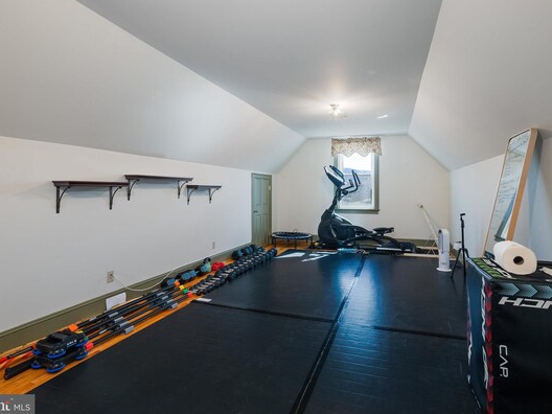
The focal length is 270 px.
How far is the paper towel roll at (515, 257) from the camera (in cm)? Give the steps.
Endpoints: (494, 258), (537, 258)
True size ≈ 23.8 cm
Apparent size = 537 - 494 = 43 px
Distance = focal length × true size / apparent size = 270 × 23.8 / 43 = 149.4 cm
